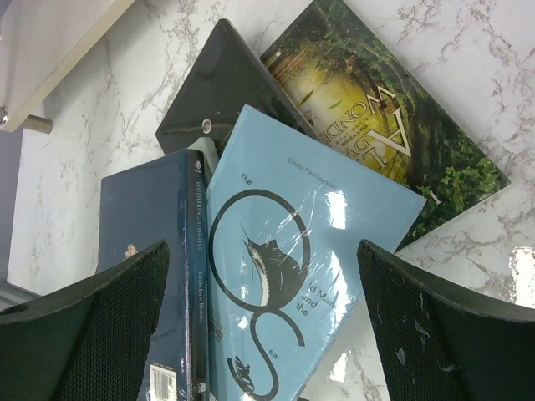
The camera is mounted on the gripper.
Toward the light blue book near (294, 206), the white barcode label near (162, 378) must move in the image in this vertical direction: up.
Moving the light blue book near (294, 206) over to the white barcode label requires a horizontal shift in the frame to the left.
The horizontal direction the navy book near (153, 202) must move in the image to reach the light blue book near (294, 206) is right.
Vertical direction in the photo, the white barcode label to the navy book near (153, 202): up.
